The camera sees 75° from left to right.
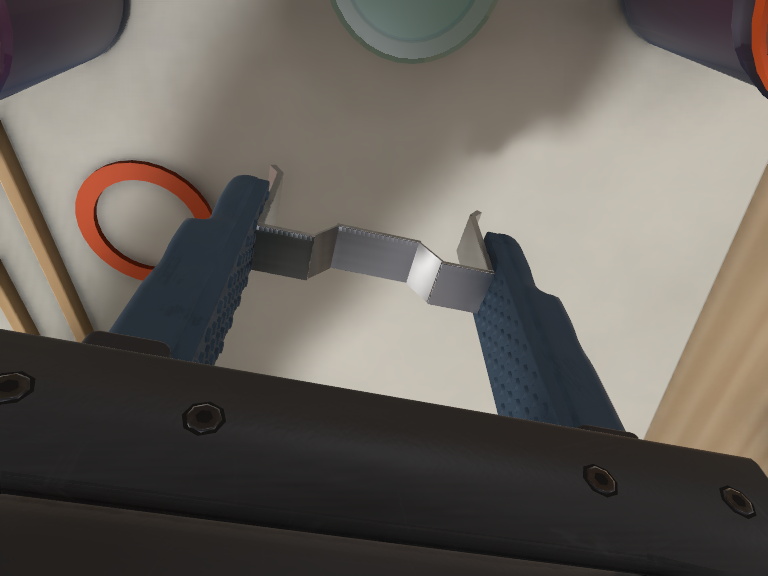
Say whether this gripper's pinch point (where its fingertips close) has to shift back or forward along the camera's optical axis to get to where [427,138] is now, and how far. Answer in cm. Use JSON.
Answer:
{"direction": "forward", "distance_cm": 4.9}

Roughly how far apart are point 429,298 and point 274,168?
2.48 inches

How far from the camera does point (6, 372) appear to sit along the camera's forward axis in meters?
0.056

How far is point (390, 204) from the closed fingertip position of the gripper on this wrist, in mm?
69

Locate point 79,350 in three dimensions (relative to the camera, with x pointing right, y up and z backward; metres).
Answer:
(-0.037, -0.008, -0.061)

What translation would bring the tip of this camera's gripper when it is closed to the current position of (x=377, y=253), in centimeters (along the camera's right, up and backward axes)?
(0.1, -0.6, 1.0)

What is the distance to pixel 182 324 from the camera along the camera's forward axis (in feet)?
0.283

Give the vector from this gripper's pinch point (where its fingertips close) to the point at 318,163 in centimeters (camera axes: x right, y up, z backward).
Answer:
(-2.4, 3.5, -5.5)

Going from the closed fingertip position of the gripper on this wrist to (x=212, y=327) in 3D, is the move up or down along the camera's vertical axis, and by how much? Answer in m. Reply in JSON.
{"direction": "down", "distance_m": 0.023}

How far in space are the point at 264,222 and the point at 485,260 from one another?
2.40 inches

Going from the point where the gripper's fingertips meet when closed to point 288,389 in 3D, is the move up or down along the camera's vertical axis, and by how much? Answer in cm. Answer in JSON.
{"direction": "down", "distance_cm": 2.9}

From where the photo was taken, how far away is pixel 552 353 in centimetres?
10.7

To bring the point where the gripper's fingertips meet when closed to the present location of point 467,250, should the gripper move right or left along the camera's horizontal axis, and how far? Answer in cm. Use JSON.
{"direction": "right", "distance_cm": 2.9}

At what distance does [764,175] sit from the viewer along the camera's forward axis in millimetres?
222

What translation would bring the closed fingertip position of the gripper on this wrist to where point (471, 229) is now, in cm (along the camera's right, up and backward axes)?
(3.1, 0.2, -0.7)

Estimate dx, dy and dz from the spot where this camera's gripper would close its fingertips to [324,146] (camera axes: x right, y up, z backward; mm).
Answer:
(-21, 41, -51)

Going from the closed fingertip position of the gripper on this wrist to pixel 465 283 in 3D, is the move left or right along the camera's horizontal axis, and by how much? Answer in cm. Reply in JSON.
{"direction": "right", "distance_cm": 2.5}

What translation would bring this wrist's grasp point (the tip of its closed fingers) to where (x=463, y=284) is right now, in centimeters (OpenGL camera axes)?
(2.5, -1.5, 1.4)

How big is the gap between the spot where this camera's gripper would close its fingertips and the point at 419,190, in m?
0.070
